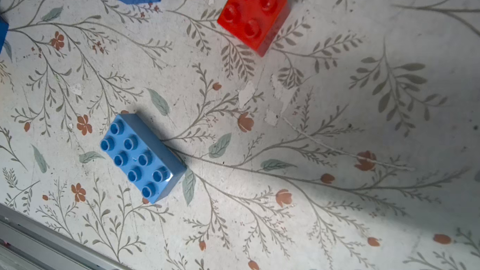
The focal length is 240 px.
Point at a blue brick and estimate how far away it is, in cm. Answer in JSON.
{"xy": [154, 169], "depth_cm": 17.6}
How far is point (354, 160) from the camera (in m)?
0.150
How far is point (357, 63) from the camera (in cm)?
14.3
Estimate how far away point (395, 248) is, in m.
0.149
